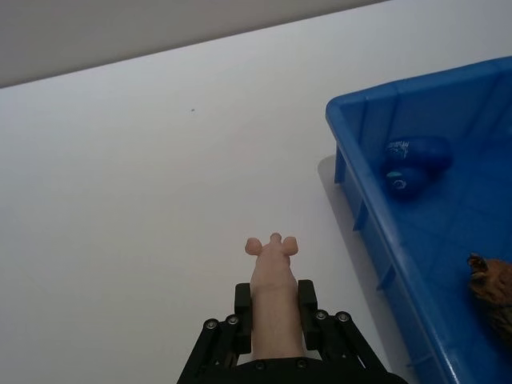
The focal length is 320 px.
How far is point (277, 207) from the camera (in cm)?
25.5
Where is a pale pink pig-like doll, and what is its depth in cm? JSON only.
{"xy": [274, 300], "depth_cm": 15.9}
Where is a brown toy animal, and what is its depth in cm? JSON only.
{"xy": [492, 289], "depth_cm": 17.3}
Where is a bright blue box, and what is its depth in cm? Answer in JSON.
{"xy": [448, 265], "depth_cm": 20.6}
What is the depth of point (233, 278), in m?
0.226
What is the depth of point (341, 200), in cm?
25.2
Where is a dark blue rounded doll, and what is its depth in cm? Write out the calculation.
Location: (412, 164)
Edge pixels: (416, 137), (416, 194)
Apparent size = 194 - 137 = 57 px
Physical size ~ 4.1 cm
Depth = focal length * physical size / apparent size = 320 * 4.1 / 57 = 23.0 cm
